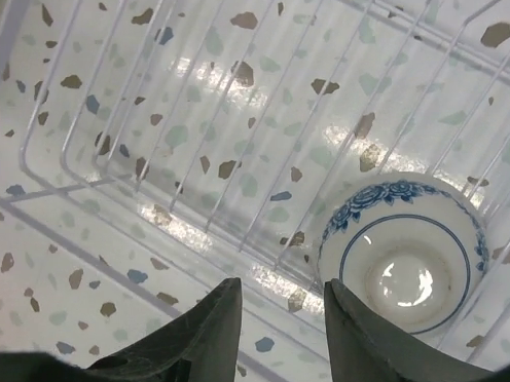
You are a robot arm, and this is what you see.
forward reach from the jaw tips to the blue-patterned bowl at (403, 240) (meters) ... 0.058
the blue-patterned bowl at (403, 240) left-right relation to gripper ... right
